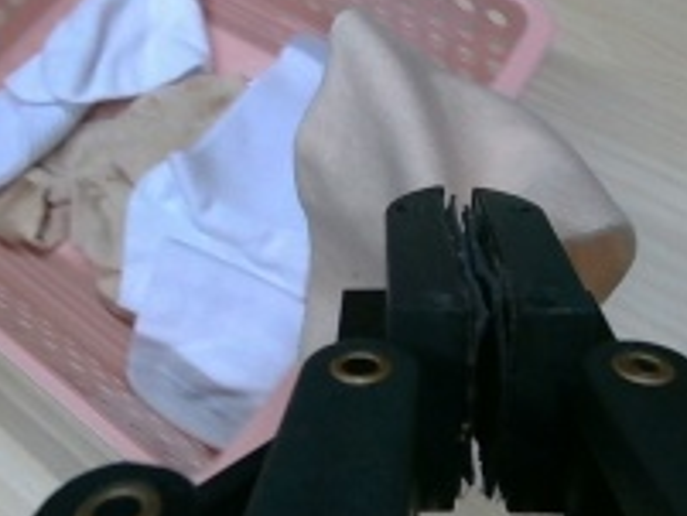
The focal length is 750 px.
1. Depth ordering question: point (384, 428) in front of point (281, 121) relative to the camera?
yes
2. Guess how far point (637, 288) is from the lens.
30.2 cm
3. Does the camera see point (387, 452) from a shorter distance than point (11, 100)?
yes
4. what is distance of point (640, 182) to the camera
31.8 cm
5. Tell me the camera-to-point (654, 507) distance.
5.6 cm
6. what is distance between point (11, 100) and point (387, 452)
37.5 cm
